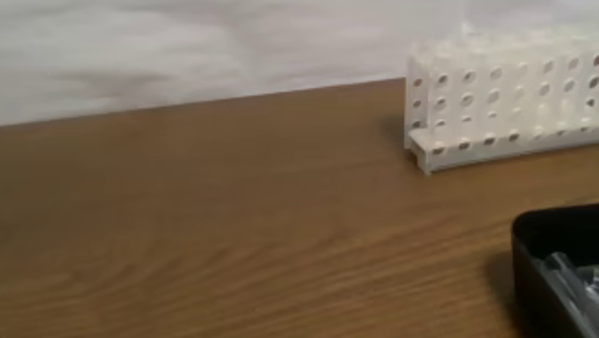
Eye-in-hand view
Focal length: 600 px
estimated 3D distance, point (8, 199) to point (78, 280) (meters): 0.138
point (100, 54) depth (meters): 0.591
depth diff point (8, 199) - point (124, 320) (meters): 0.127
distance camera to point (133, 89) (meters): 0.615
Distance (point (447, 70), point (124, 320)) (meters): 0.287
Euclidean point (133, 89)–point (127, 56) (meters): 0.036
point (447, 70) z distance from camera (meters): 0.448
